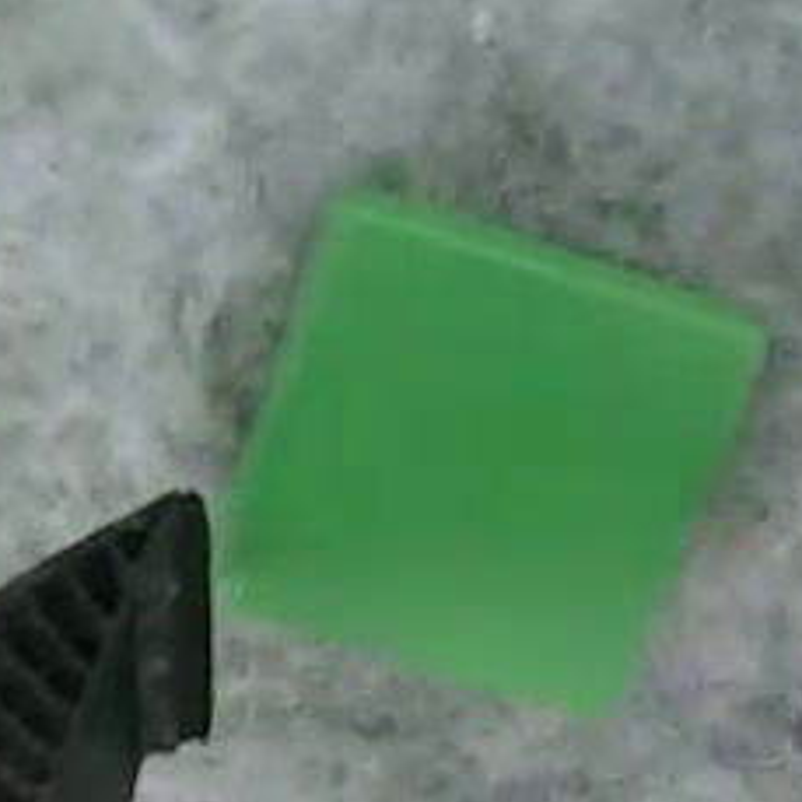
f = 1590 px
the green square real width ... 36 millimeters
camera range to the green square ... 127 millimeters
